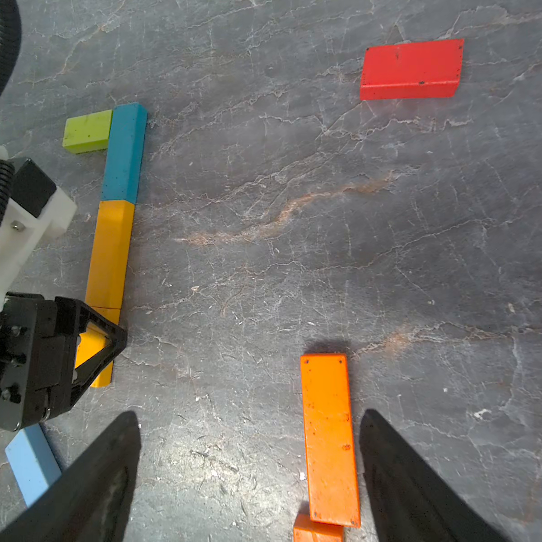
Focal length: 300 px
Using the camera on my hand, how far up or down is the short green block from where I point (inches)?
=> up 2.4 inches
Quick check: fingertips to the short green block, along the approach axis, how far (inches)?
=> about 10.2 inches
Lateral shift needed to align the end effector with the flat teal-blue wooden bar (inches)?
=> left 4.7 inches
